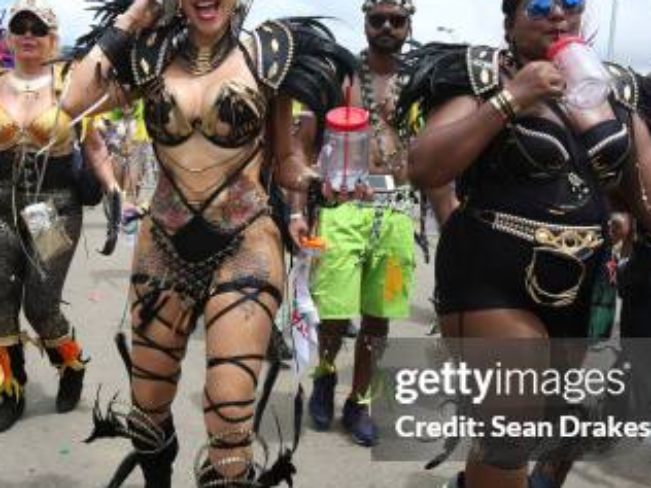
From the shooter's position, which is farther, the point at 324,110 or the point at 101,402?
the point at 101,402

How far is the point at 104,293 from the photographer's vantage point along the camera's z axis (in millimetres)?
7047

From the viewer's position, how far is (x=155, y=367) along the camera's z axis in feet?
8.38

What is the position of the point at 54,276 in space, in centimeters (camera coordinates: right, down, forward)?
(-148, 18, 379)

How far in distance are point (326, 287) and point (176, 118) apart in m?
1.74

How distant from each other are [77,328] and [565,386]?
169 inches

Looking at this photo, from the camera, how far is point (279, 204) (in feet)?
8.69

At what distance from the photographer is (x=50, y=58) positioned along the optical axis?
12.7 feet

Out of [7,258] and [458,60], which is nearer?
[458,60]

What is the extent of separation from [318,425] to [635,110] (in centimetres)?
236

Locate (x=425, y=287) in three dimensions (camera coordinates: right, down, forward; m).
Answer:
(1.11, 0.49, 8.29)

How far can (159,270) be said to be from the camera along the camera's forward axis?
8.22ft

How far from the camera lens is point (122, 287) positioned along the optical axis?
7364 mm

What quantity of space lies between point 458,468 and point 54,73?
291 centimetres

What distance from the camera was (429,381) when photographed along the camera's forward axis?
3.88 meters

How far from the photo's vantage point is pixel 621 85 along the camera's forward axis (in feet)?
8.73

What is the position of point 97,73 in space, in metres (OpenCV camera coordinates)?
(-0.81, -0.60, 2.48)

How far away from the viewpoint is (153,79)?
2469 millimetres

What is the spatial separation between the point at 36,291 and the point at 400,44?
2430mm

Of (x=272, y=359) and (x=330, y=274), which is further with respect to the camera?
(x=330, y=274)

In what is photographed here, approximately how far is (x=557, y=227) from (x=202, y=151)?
3.88 ft
